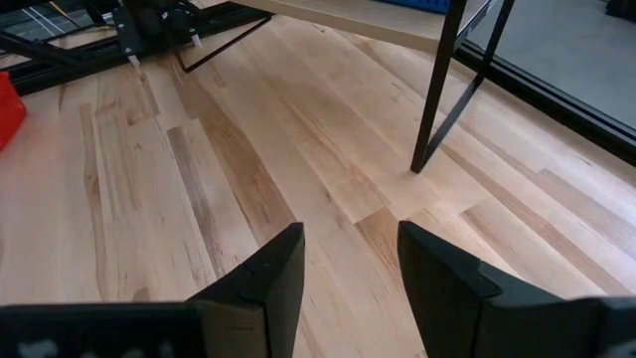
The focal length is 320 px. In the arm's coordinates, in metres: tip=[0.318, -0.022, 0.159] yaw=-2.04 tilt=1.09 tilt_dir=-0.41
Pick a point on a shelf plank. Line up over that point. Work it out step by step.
Shelf plank: pixel (404, 26)
Where the gripper would land: below the picture
Offset right in the picture: about 0.049 m
Offset up in the picture: about 0.194 m
Picture right, in the arm's axes = (cos(yaw), sin(yaw)) = (cos(-2.04), sin(-2.04)) = (-0.452, -0.892)
Picture up, in the arm's axes = (-sin(yaw), cos(yaw)) = (0.892, -0.452)
Move = offset right * picture right + offset up * picture up = 0.049 * (-0.452, -0.892) + 0.194 * (0.892, -0.452) = (0.151, -0.131) m
Target = tip + move = (0.318, -0.022) + (0.151, -0.131) = (0.469, -0.153) m
Length of the move = sqrt(0.151^2 + (-0.131)^2) = 0.200 m
Already lined up (within 0.02 m)? 0.200 >= 0.02, so no
